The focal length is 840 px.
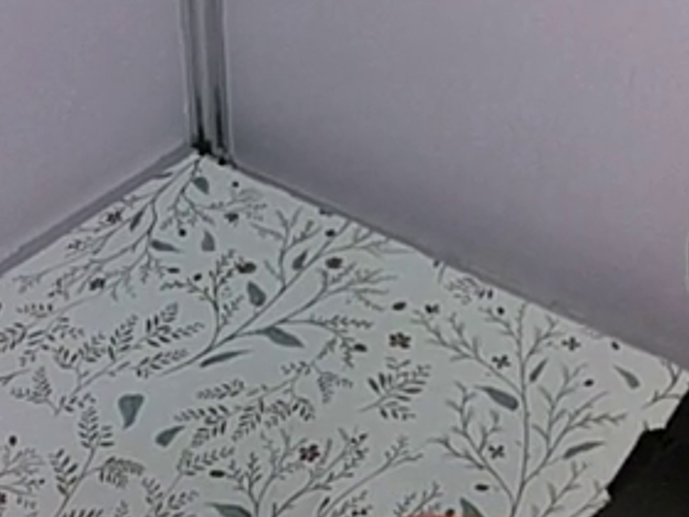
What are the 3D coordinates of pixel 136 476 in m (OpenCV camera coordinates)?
(-0.139, 0.145, 0.537)

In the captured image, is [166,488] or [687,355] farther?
[687,355]

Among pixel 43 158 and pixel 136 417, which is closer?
pixel 136 417

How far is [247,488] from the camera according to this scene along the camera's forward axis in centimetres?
53.2

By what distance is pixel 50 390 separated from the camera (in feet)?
1.942

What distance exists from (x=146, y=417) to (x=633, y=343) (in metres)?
0.418

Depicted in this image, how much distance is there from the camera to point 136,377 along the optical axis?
606 millimetres

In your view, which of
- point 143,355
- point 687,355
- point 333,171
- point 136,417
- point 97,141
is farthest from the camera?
point 333,171

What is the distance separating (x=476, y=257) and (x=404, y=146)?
0.122 metres

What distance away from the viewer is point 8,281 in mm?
683

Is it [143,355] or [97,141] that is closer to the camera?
[143,355]

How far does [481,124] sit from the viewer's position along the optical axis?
69.6 cm

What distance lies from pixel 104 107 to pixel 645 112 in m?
0.481

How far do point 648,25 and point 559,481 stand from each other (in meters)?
0.327

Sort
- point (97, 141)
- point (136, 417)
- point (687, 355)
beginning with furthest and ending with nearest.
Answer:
point (97, 141) → point (687, 355) → point (136, 417)

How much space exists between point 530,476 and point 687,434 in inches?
14.47

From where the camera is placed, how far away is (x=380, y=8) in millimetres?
695

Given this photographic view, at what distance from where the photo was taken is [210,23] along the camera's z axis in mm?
808

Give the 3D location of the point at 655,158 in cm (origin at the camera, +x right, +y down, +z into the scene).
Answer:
(23.9, -7.6, 61.3)

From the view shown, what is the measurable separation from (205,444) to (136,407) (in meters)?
0.062

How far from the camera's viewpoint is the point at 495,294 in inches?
26.99

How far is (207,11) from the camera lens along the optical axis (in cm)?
79.9

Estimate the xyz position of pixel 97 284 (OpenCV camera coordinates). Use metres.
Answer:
(-0.208, 0.022, 0.685)
